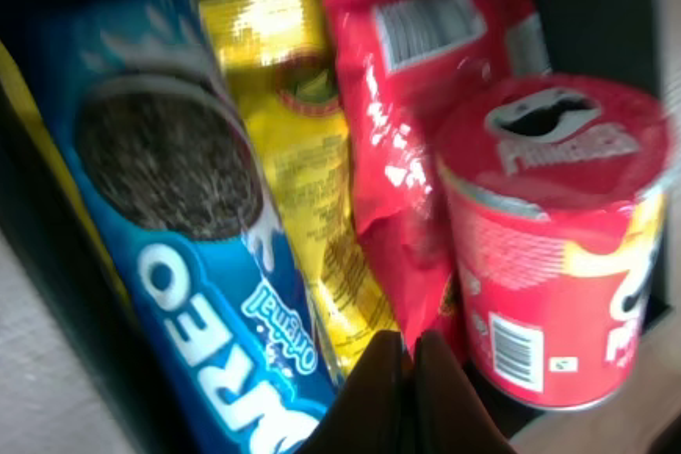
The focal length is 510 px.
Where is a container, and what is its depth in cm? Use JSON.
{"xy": [554, 144], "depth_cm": 14.8}
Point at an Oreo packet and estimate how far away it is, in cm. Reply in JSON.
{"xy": [113, 55], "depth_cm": 11.0}
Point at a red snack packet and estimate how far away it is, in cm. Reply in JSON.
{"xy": [437, 33], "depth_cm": 16.4}
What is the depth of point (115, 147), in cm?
11.3
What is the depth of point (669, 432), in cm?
42.2
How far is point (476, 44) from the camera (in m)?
0.174
